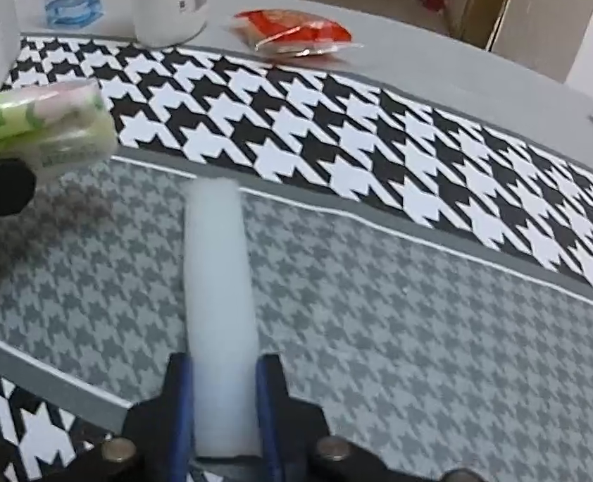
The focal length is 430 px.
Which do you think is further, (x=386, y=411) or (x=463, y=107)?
(x=463, y=107)

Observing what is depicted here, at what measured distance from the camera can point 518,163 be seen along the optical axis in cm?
24.4

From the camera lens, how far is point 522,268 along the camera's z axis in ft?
0.605

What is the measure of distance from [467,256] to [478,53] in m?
0.282

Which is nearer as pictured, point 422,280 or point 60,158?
point 60,158

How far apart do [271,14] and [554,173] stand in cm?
22.5

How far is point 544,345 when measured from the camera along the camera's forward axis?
158mm

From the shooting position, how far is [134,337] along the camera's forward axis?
0.437ft

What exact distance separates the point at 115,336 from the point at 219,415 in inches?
1.85

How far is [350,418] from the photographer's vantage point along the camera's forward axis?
0.128 m

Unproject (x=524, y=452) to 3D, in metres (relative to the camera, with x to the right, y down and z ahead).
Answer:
(0.085, 0.073, 0.126)

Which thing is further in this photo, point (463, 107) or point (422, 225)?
point (463, 107)

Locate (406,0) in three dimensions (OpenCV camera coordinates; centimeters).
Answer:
(98.0, -195.9, 309.1)

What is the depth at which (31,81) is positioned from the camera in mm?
234

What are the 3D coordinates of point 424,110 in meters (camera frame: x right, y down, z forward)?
(0.085, -0.083, 0.263)

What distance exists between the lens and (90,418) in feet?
0.368

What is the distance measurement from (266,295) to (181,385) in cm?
6.0

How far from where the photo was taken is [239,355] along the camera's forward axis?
0.405ft

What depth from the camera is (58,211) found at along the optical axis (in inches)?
6.42

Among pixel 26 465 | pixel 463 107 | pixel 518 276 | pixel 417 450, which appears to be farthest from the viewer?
pixel 463 107

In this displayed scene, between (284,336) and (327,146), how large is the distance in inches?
4.42

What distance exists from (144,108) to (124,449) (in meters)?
0.195

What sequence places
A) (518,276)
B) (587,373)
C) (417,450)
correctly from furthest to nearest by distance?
(518,276) > (587,373) > (417,450)
